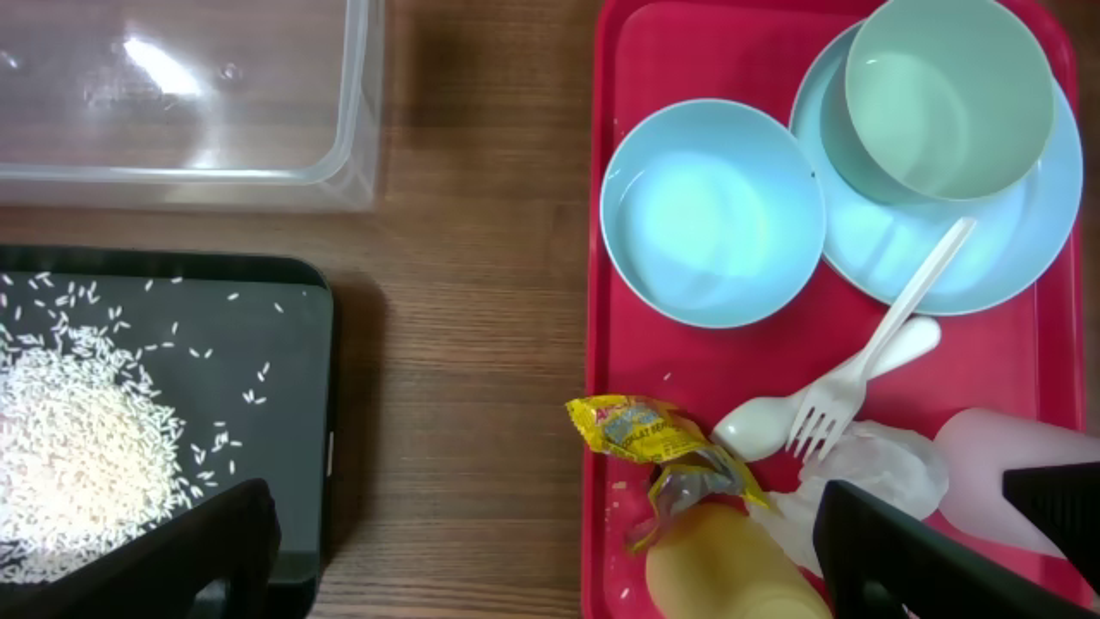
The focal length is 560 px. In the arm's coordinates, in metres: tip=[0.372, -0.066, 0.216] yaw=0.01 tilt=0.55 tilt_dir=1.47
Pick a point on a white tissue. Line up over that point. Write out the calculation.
White tissue: pixel (884, 458)
Going straight down, the gripper lands at: (521, 405)
Gap right in the image ≈ 0.193 m
Gap up in the image ≈ -0.024 m
Image right, in the arm's axes = (cos(yaw), sin(yaw)) = (cos(0.01), sin(0.01)) = (1.000, 0.010)
Image up, in the arm's axes = (-sin(yaw), cos(yaw)) = (-0.010, 1.000)
Move = gap right × image right + gap up × image up = 0.193 × (1.000, 0.010) + (-0.024) × (-0.010, 1.000) = (0.193, -0.022) m
Target = tip + move = (0.372, -0.066) + (0.193, -0.022) = (0.565, -0.088) m
Distance to move = √(0.193² + (-0.022)²) = 0.194 m
Already lined up (within 0.02 m)? 0.194 ≥ 0.02, so no
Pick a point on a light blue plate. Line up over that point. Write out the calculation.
Light blue plate: pixel (712, 212)
Going straight down, the gripper lands at: (521, 405)
Gap right in the image ≈ 0.110 m
Gap up in the image ≈ 0.114 m
Image right, in the arm's axes = (cos(yaw), sin(yaw)) = (cos(0.01), sin(0.01)) = (1.000, 0.010)
Image up, in the arm's axes = (-sin(yaw), cos(yaw)) = (-0.010, 1.000)
Move = gap right × image right + gap up × image up = 0.110 × (1.000, 0.010) + 0.114 × (-0.010, 1.000) = (0.109, 0.115) m
Target = tip + move = (0.372, -0.066) + (0.109, 0.115) = (0.481, 0.049) m
Distance to move = √(0.109² + 0.115²) = 0.158 m
Already lined up (within 0.02 m)? 0.158 ≥ 0.02, so no
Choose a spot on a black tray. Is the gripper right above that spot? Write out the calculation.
Black tray: pixel (253, 334)
Going straight down, the gripper lands at: (521, 405)
Gap right in the image ≈ -0.150 m
Gap up in the image ≈ 0.037 m
Image right, in the arm's axes = (cos(yaw), sin(yaw)) = (cos(0.01), sin(0.01)) = (1.000, 0.010)
Image up, in the arm's axes = (-sin(yaw), cos(yaw)) = (-0.010, 1.000)
Move = gap right × image right + gap up × image up = -0.150 × (1.000, 0.010) + 0.037 × (-0.010, 1.000) = (-0.150, 0.035) m
Target = tip + move = (0.372, -0.066) + (-0.150, 0.035) = (0.222, -0.031) m
Distance to move = √((-0.150)² + 0.035²) = 0.154 m
Lined up (within 0.02 m)? 0.154 ≥ 0.02, so no
